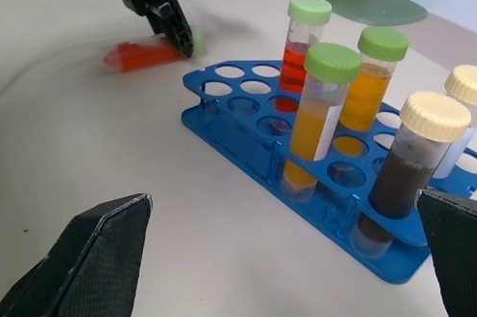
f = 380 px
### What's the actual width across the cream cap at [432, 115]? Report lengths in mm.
34 mm

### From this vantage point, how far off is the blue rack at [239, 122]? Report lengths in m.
0.296 m

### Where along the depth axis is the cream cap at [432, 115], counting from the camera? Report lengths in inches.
7.8 in

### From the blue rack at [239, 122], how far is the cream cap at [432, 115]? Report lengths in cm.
14.2 cm

